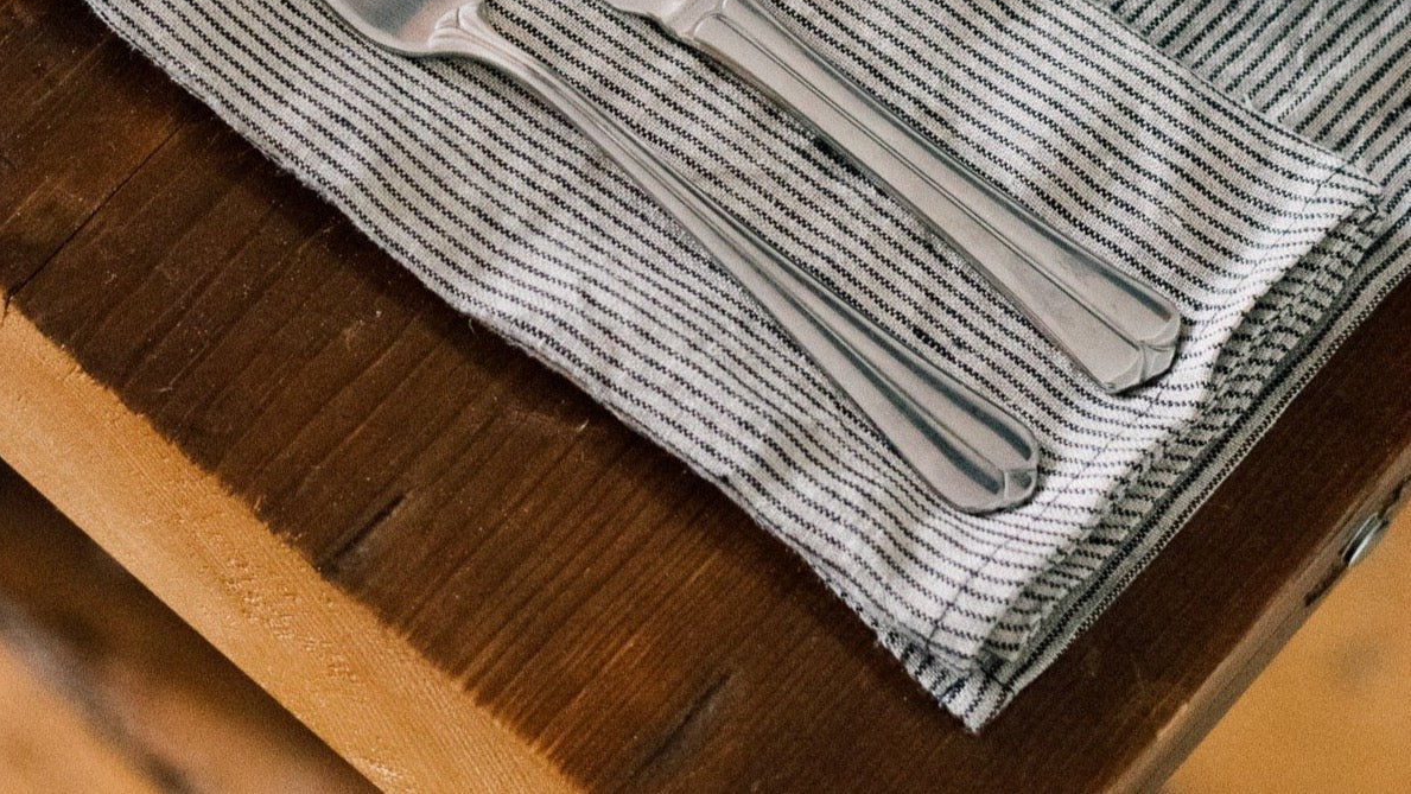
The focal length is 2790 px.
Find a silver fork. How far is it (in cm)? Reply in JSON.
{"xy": [455, 27], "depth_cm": 49.3}
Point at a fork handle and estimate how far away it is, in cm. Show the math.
Pixel: (803, 309)
Edges: (452, 18), (1024, 497)
Span in the image = sqrt((1024 - 452)**2 + (497 - 18)**2) = 746 px
True span ~ 12.5 cm
Depth = focal length * true span / span in the image = 2790 * 12.5 / 746 = 46.7 cm
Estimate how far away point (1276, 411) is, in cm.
47.5
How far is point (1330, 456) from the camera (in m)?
0.478
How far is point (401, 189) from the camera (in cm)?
48.4
